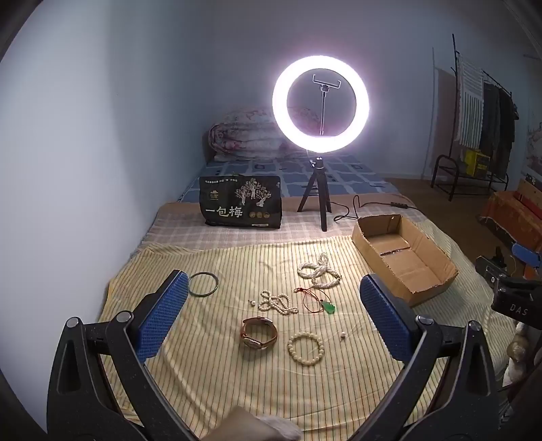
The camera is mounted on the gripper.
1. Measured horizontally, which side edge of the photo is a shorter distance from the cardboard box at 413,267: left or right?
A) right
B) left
A
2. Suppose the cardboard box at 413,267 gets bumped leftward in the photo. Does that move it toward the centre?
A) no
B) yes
B
